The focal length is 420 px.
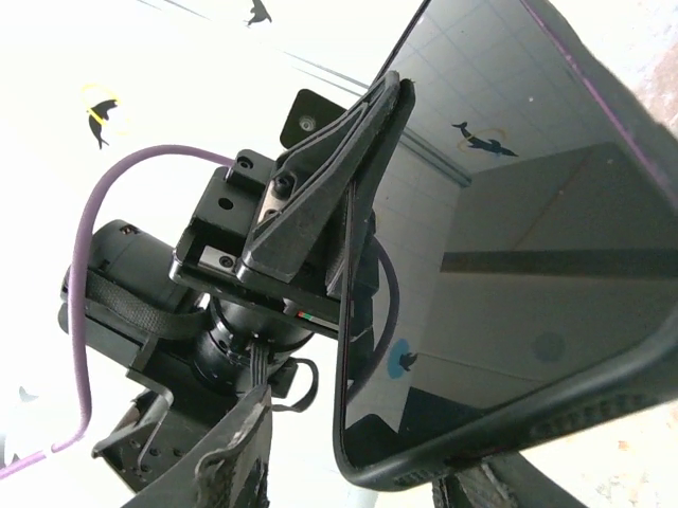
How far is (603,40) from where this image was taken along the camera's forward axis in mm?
512

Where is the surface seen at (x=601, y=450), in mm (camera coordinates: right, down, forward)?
(185, 141, 294)

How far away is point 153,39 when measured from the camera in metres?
0.76

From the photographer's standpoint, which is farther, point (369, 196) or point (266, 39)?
point (266, 39)

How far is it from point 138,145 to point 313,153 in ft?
2.20

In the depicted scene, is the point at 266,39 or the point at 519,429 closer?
the point at 519,429

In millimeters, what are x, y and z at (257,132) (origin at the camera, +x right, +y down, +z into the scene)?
(-159, -227, 772)

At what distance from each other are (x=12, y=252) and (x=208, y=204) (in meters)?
0.68

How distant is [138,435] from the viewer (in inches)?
9.18

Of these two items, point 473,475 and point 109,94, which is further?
point 109,94

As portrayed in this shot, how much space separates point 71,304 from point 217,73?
687mm

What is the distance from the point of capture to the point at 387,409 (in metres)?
0.08

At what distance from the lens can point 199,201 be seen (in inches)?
6.94

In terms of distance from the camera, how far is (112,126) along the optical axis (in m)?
0.72

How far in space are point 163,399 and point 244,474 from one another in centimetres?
19.3

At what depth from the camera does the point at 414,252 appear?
95mm

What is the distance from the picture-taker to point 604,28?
0.52 m

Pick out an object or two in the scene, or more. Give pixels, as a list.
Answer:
- glossy black phone [510,234]
